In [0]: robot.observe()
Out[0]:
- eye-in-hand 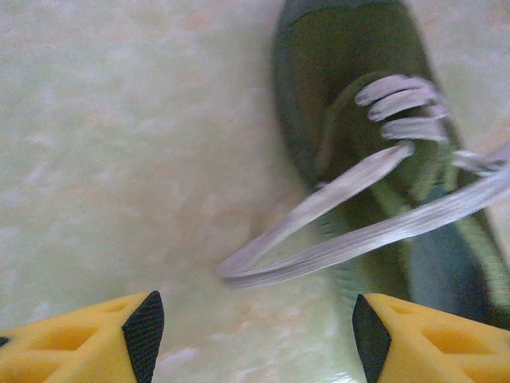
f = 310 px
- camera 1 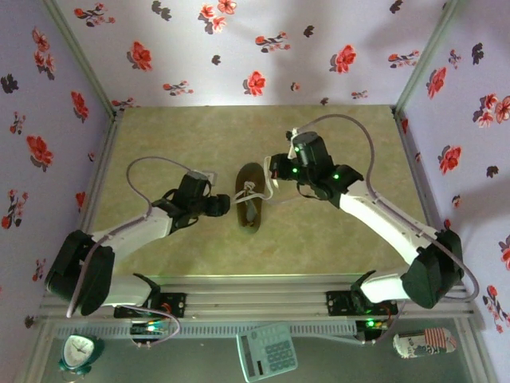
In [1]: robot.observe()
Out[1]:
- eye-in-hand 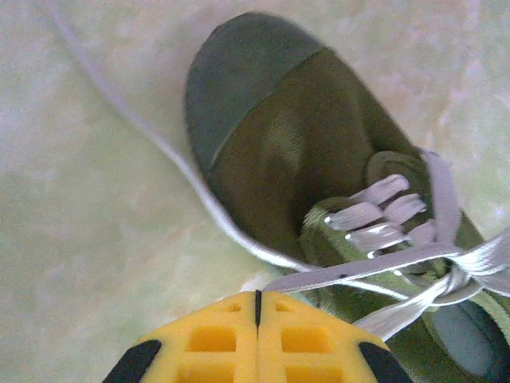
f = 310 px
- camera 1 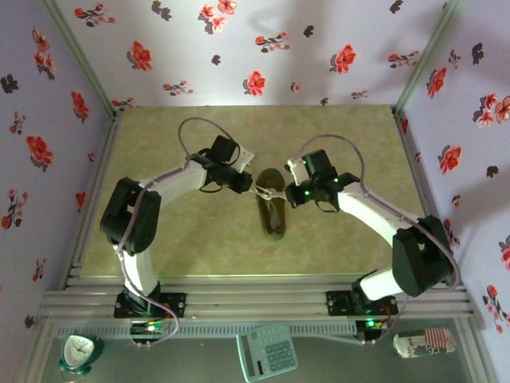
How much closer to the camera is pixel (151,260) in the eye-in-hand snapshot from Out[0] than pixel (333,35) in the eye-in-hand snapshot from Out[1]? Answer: 45 millimeters
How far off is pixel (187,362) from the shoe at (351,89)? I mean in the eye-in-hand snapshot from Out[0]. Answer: 158 millimeters
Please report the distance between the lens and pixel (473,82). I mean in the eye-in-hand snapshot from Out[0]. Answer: 246 millimeters
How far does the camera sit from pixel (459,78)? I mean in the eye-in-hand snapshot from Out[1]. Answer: 230 millimeters
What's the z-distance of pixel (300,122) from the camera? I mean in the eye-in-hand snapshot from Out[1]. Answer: 140 millimeters
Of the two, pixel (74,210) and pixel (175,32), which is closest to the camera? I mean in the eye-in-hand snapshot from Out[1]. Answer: pixel (74,210)
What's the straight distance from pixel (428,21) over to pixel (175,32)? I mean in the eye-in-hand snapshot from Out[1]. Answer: 185 millimeters
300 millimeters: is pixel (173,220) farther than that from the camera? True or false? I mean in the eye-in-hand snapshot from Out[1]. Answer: false
